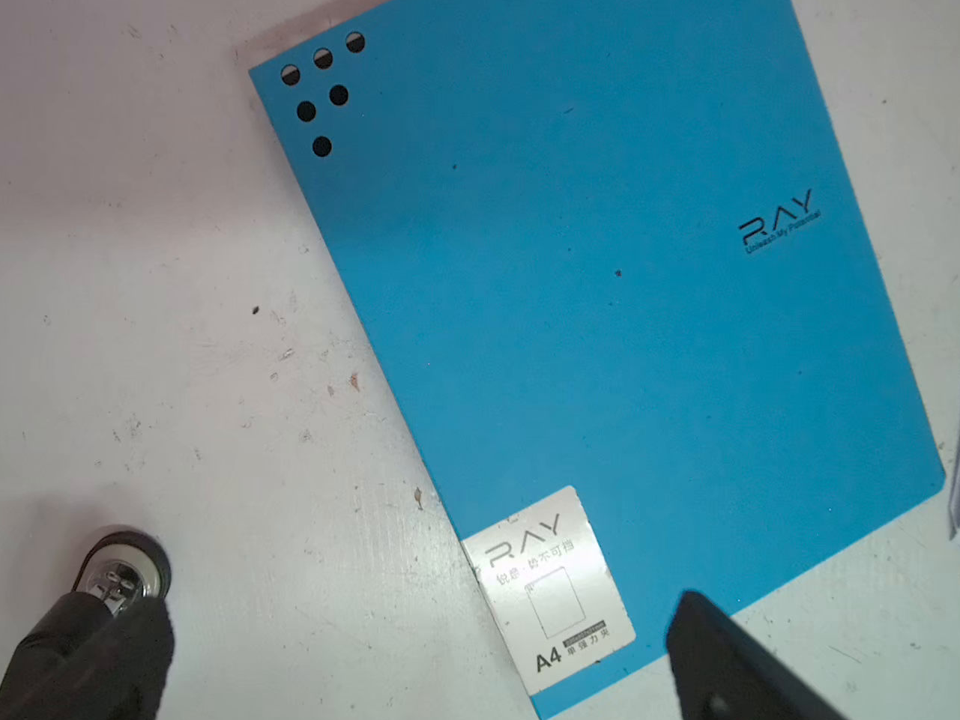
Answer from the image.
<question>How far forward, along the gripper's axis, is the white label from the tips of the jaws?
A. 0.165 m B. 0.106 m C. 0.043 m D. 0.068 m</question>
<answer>B</answer>
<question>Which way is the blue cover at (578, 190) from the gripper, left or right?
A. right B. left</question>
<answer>A</answer>
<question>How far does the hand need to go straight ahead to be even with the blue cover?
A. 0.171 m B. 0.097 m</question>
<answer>A</answer>
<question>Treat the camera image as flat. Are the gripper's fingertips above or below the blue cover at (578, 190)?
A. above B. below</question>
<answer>B</answer>
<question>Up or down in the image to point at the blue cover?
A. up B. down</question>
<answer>A</answer>
